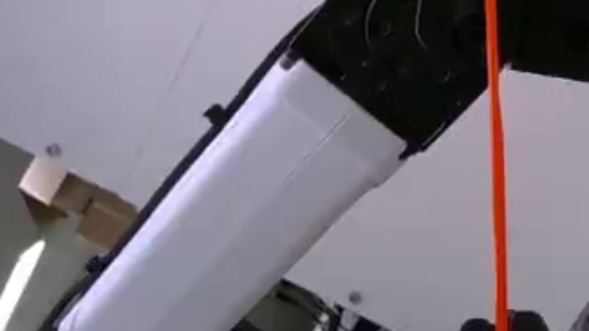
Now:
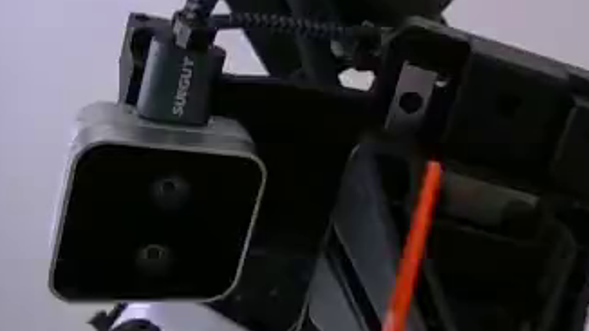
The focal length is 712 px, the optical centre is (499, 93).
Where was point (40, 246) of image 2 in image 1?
[132, 60]
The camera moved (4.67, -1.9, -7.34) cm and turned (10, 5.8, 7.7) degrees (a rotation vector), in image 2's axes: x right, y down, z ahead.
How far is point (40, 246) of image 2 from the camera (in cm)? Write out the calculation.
In image 1: (132, 60)
Lens distortion: too large to triangulate
Depth ≈ 81.0 cm
